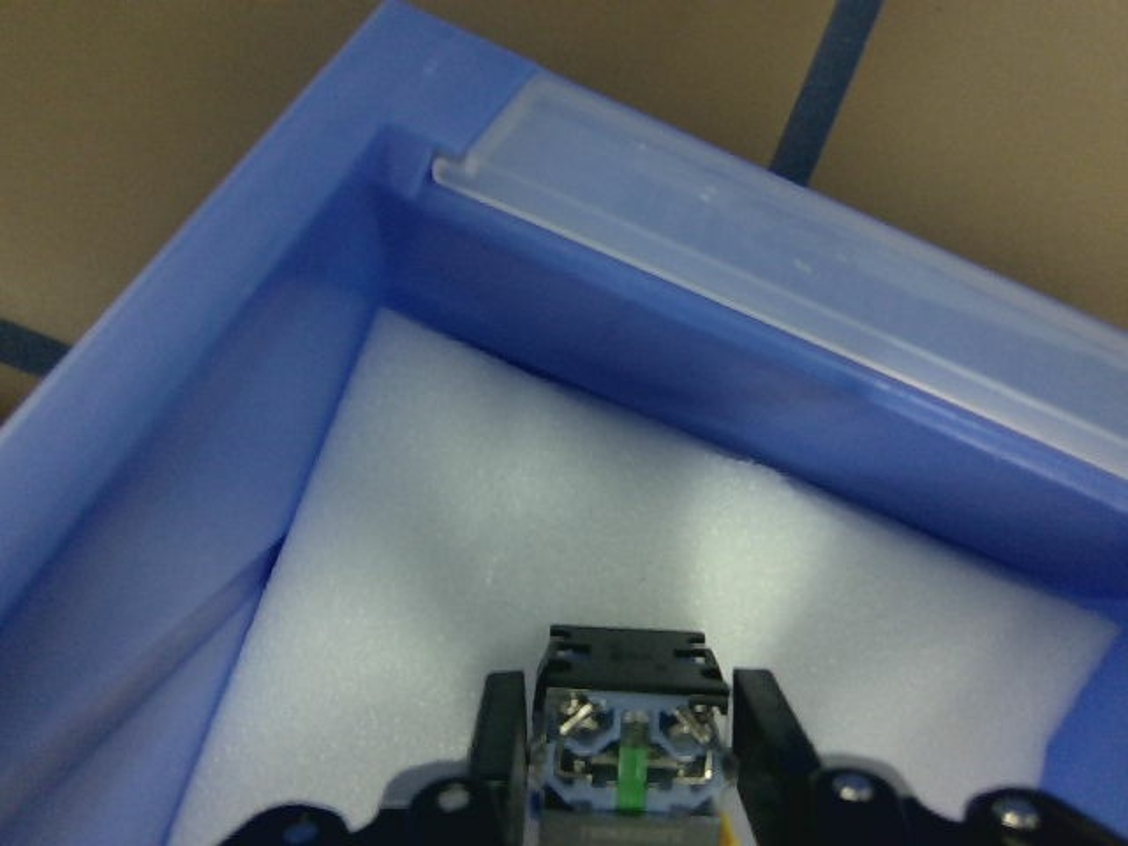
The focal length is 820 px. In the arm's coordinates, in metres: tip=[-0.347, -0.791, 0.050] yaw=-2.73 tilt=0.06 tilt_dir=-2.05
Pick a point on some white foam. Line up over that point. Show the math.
White foam: at (487, 506)
Where the gripper would land: (627, 718)
Offset right in the picture ≈ -0.026 m
Offset up in the picture ≈ 0.040 m
Picture right, in the arm's axes = (cos(yaw), sin(yaw)) = (cos(-2.73), sin(-2.73)) = (-0.916, -0.400)
Picture up, in the arm's axes = (-sin(yaw), cos(yaw)) = (0.400, -0.916)
Move = offset right · picture right + offset up · picture up = -0.026 · (-0.916, -0.400) + 0.040 · (0.400, -0.916) = (0.040, -0.026) m
Goal = tip + move = (-0.347, -0.791) + (0.040, -0.026) = (-0.307, -0.817) m
Length of the move = √(0.040² + (-0.026)²) = 0.048 m
Already lined up (within 0.02 m)? 0.048 ≥ 0.02, so no
